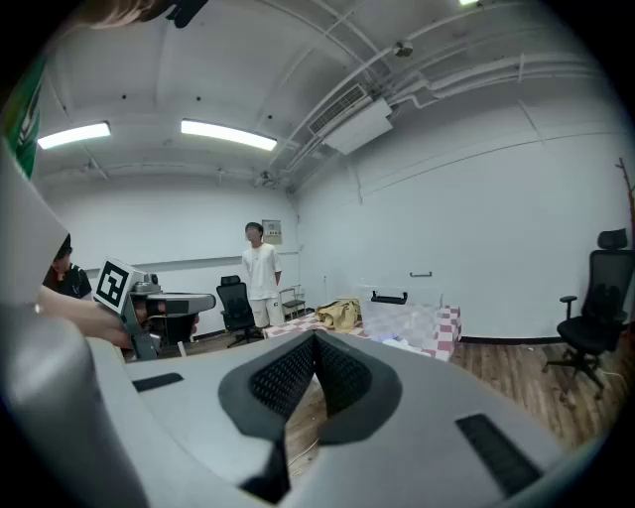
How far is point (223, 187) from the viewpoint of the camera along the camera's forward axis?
255.7 cm

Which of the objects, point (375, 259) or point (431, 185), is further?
point (375, 259)

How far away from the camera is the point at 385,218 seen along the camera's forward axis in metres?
1.975

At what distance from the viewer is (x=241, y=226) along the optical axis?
278.2 cm

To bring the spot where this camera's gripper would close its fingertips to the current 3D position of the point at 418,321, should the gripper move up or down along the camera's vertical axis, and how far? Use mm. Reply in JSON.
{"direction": "down", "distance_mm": 221}

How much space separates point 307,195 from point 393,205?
199.7 centimetres

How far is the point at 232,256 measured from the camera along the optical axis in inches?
104.38

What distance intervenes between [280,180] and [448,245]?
3.219 meters

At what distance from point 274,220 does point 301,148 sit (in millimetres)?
1595

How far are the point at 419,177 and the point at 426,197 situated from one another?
0.972 feet

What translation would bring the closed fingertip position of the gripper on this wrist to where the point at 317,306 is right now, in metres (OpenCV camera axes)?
(0.007, 1.017, 3.129)

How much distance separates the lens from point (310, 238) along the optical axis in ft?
10.660

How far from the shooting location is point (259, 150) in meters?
2.243

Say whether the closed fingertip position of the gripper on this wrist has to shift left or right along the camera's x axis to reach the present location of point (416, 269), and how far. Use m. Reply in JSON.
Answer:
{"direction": "right", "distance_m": 1.266}

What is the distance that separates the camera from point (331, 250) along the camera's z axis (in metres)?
2.793

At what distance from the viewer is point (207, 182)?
2361 mm

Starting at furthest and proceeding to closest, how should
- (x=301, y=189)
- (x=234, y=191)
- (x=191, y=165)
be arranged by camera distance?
(x=301, y=189) → (x=234, y=191) → (x=191, y=165)

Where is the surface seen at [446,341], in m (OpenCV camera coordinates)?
(0.596, 0.385, 0.505)

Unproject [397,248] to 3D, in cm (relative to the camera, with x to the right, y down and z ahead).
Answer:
(108.0, -12.6, 187.5)

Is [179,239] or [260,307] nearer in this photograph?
[260,307]

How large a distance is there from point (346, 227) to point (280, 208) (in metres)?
1.701

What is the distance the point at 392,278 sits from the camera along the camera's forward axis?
1.199 meters

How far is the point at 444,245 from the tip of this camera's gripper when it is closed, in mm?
1991

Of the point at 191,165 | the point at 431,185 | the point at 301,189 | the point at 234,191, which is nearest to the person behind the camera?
the point at 431,185

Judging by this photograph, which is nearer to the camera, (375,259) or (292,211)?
(375,259)

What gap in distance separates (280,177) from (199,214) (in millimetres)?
1758

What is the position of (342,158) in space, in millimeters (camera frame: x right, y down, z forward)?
(463, -1793, 2388)
